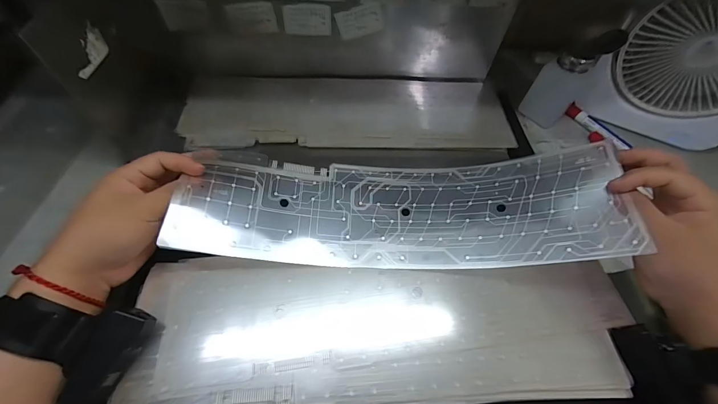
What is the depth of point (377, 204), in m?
0.284
